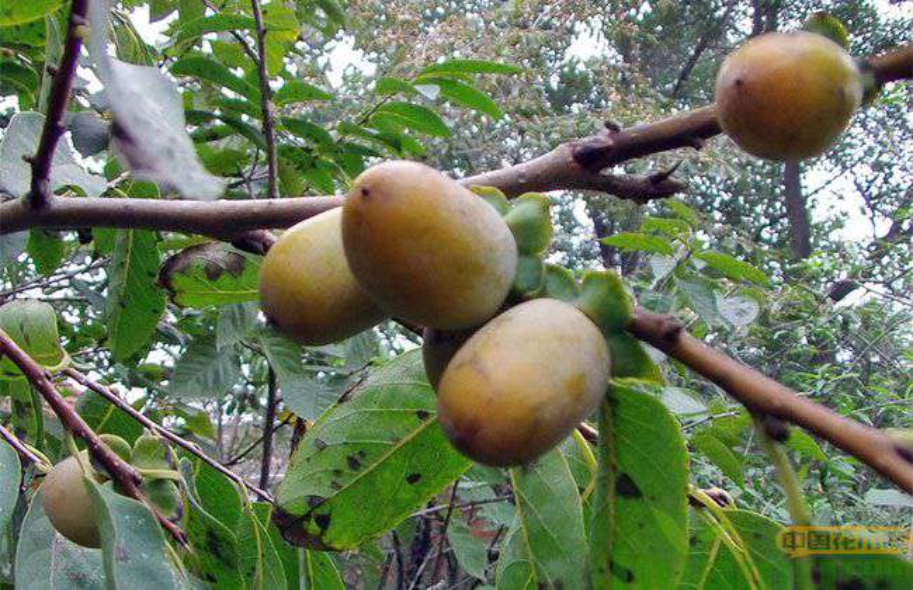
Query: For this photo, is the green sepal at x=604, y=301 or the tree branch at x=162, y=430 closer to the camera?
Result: Pretty sure it's the green sepal.
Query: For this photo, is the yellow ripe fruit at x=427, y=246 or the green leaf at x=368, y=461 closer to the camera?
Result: Pretty sure it's the yellow ripe fruit.
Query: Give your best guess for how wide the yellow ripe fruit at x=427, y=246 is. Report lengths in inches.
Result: Around 1.5 in across.
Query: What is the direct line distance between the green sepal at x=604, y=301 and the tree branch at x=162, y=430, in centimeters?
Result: About 20.0 cm.
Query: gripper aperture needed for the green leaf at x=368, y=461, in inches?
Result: 1.4 in or so.
